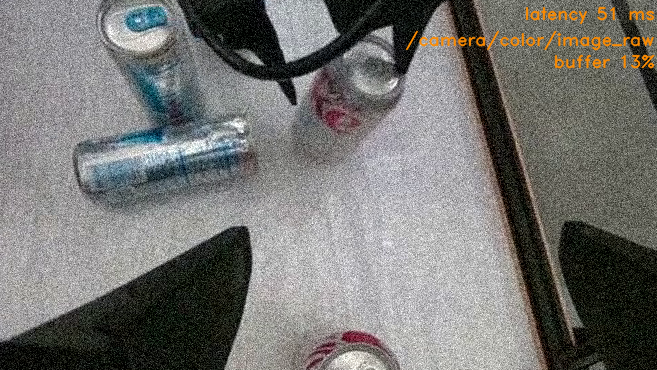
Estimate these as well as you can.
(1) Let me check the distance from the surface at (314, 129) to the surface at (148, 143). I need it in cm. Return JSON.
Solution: {"result_cm": 13.0}
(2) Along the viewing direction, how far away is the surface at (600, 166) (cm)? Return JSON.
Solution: {"result_cm": 132.9}
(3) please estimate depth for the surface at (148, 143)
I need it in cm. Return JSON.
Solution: {"result_cm": 35.6}
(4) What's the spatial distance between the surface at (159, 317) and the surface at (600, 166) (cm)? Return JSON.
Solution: {"result_cm": 154.3}
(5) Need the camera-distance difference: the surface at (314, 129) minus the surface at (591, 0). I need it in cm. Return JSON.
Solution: {"result_cm": -114.6}
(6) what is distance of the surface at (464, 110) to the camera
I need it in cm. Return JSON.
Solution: {"result_cm": 45.9}
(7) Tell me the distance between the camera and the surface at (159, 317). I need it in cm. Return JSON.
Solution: {"result_cm": 6.7}
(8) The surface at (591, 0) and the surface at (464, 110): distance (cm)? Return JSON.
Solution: {"result_cm": 145.8}
